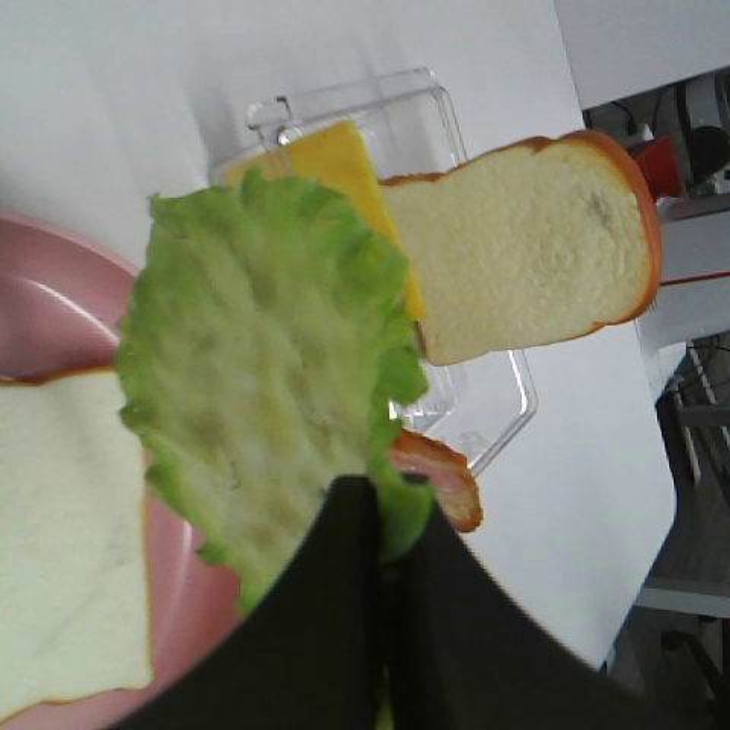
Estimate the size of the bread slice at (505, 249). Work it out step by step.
Real span ≈ 12.2 cm
Edge pixels: (416, 273), (655, 211)
Span in pixels = √((655 − 416)² + (273 − 211)²) = 247 px
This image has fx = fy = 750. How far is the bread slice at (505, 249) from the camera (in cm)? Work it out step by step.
Depth = focal length × real span / span in pixels = 750 × 12.2 / 247 = 37.0 cm
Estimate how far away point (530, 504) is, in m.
0.51
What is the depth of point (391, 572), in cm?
9.5
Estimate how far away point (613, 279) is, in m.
0.35
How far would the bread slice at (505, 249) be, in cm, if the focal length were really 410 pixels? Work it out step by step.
Depth = focal length × real span / span in pixels = 410 × 12.2 / 247 = 20.3 cm
